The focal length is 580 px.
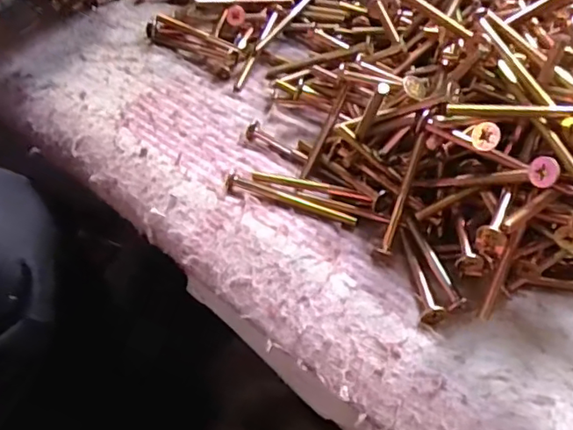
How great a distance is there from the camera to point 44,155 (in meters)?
0.349

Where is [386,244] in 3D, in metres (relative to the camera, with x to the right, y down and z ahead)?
(0.048, 0.014, 0.282)

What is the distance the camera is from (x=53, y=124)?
34.8 cm

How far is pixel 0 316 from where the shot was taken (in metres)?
0.320

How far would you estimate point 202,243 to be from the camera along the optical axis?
0.292 m

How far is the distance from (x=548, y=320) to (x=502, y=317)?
0.83 inches

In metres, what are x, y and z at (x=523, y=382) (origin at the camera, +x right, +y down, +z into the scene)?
(0.099, 0.070, 0.245)

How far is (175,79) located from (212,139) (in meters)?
0.059

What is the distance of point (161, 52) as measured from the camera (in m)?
0.378

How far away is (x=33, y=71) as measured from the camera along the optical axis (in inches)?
14.35

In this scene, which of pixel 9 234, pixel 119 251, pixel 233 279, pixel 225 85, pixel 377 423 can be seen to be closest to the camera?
pixel 377 423

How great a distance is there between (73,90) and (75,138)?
0.036 metres

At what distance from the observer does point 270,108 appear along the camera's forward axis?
1.131ft

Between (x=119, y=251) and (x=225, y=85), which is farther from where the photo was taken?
(x=119, y=251)

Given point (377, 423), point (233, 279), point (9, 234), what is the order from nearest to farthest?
point (377, 423) → point (233, 279) → point (9, 234)

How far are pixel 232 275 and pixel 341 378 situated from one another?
2.77 inches

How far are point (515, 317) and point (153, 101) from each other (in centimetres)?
23.4

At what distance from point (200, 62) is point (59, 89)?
89 millimetres

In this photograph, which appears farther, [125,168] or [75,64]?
[75,64]

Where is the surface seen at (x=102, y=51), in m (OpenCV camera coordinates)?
(-0.121, -0.108, 0.378)

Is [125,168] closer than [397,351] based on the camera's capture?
No

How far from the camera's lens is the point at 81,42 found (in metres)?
0.383

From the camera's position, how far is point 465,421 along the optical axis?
0.239 meters
